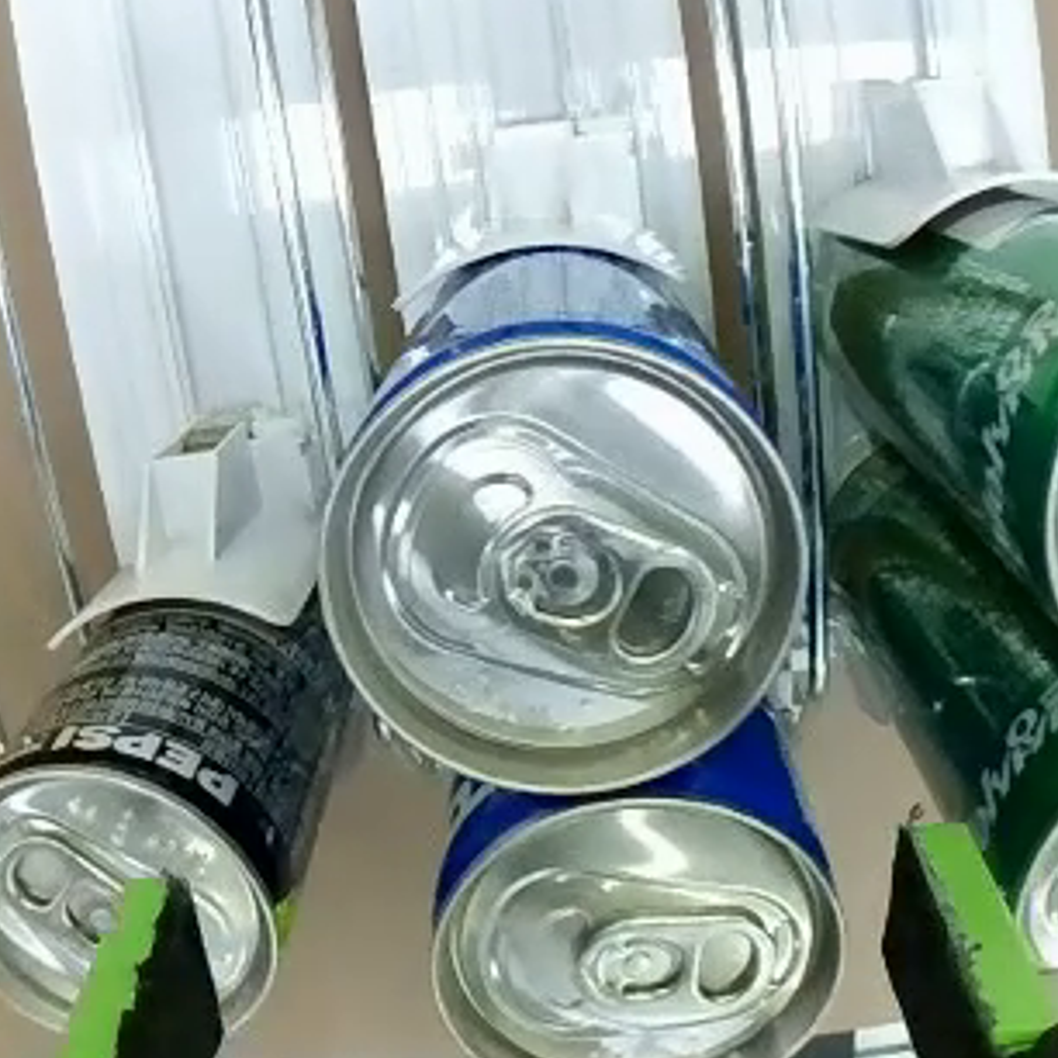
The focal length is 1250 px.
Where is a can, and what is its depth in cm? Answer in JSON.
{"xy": [561, 568], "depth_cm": 12.9}
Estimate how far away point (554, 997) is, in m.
0.15
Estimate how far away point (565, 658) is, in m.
0.13
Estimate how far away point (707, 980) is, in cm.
14.7
